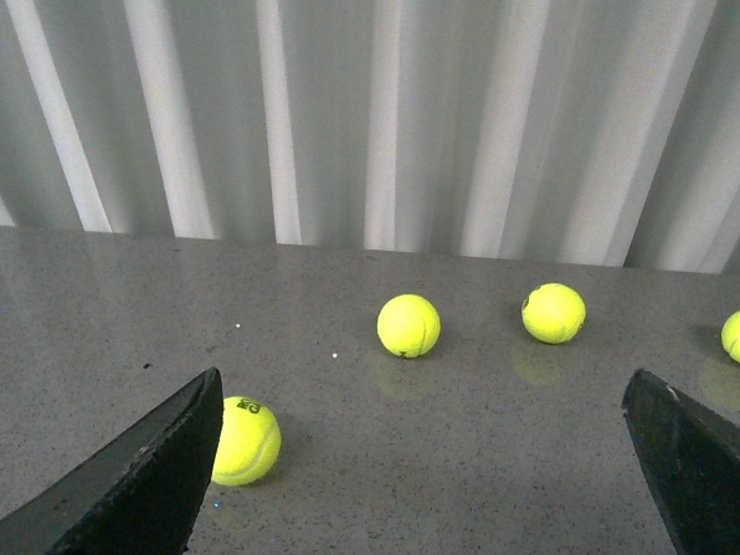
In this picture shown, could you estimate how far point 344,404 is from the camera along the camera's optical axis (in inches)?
18.53

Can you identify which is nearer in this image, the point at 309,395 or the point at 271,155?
the point at 309,395

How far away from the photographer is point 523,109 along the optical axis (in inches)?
24.62

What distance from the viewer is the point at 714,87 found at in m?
0.62

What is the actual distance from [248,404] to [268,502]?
0.08m

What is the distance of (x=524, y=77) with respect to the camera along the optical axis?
0.61 metres

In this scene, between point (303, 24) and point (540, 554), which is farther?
point (303, 24)

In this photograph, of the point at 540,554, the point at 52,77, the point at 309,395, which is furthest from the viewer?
the point at 52,77

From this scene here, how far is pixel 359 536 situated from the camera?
1.166 feet

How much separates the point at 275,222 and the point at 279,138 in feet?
0.47

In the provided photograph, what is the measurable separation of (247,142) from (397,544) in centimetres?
54.7

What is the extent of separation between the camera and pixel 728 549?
74 millimetres

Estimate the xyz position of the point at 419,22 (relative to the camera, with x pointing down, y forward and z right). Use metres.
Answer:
(-0.295, 0.577, 0.057)

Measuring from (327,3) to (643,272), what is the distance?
22.61 inches

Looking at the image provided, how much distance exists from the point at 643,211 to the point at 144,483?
0.78 metres

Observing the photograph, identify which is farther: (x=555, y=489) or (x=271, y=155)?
(x=271, y=155)

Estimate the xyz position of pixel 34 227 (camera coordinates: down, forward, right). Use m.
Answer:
(-0.076, 0.764, -0.517)

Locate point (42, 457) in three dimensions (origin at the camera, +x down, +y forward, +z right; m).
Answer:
(0.147, 0.402, -0.267)

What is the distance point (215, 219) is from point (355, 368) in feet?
1.20

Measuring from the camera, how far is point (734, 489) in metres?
0.07

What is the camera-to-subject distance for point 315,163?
0.69 meters

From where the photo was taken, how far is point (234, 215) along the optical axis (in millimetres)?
763

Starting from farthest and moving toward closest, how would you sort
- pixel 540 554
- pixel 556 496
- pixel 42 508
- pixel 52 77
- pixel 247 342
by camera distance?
pixel 52 77 → pixel 247 342 → pixel 556 496 → pixel 540 554 → pixel 42 508
